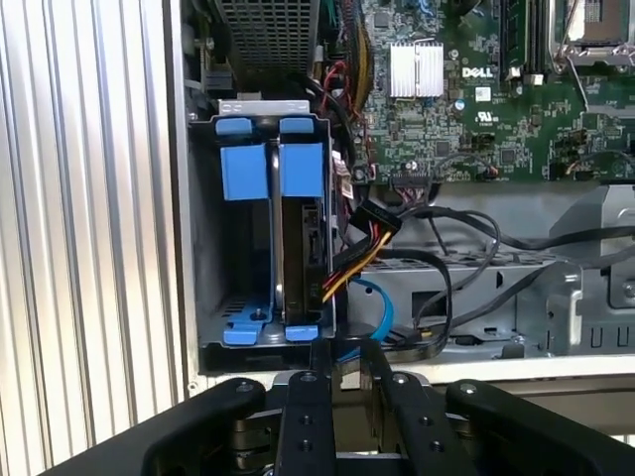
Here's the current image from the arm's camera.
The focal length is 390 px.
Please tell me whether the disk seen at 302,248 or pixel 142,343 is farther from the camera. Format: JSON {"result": "pixel 142,343"}
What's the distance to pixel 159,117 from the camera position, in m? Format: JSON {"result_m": 0.345}
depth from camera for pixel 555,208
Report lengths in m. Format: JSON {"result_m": 0.357}
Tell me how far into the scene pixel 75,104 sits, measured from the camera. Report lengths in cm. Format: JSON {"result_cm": 34.1}
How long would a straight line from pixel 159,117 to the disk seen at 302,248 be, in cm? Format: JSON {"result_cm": 22.5}
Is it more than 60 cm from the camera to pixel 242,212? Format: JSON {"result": false}
